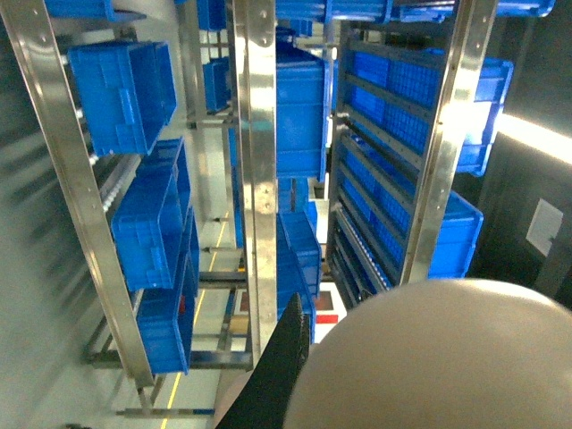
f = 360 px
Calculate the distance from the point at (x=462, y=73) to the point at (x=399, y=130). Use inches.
roughly 19.4 inches

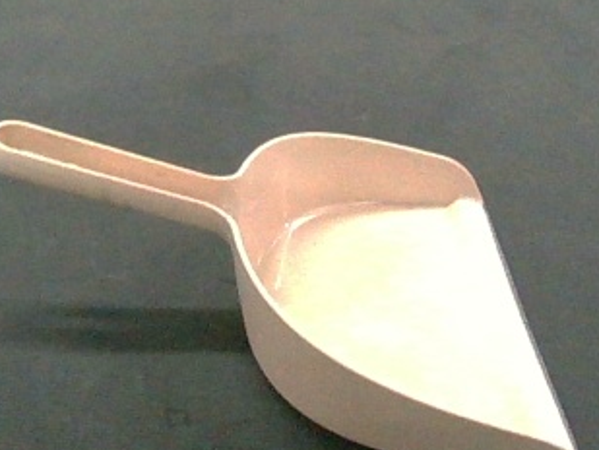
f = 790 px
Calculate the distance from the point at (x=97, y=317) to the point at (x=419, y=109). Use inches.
roughly 14.4 inches

